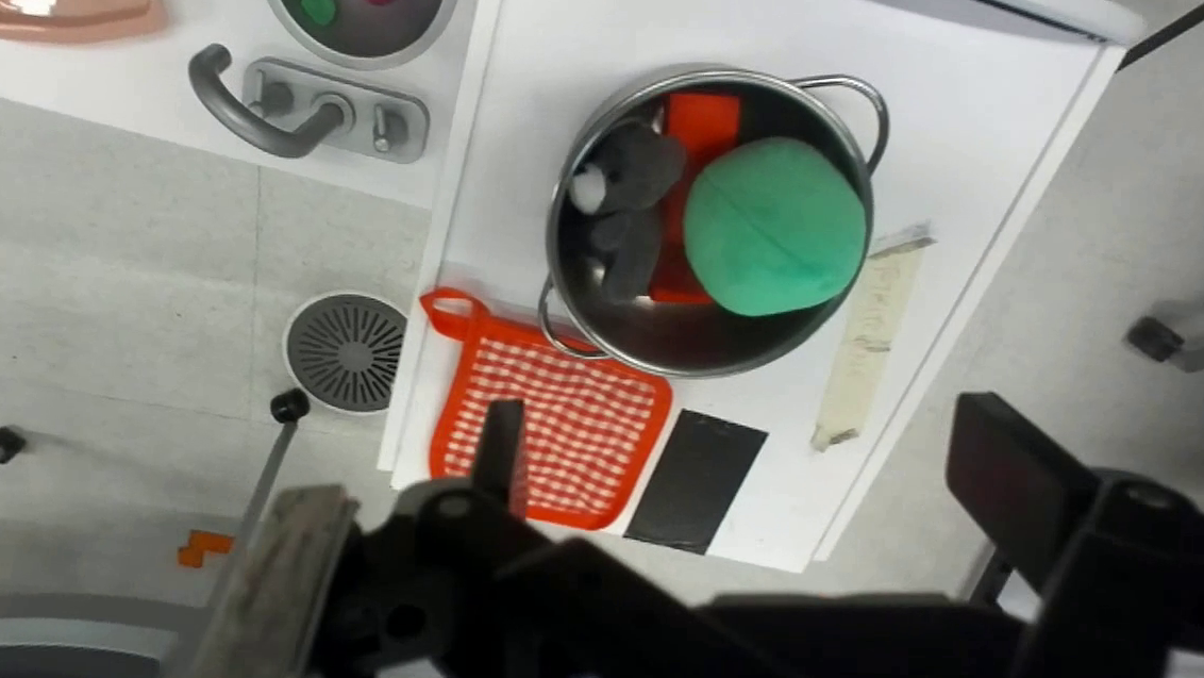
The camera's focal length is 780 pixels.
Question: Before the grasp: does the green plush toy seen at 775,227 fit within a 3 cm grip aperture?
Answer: no

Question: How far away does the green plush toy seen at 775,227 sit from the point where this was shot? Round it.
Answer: about 0.27 m

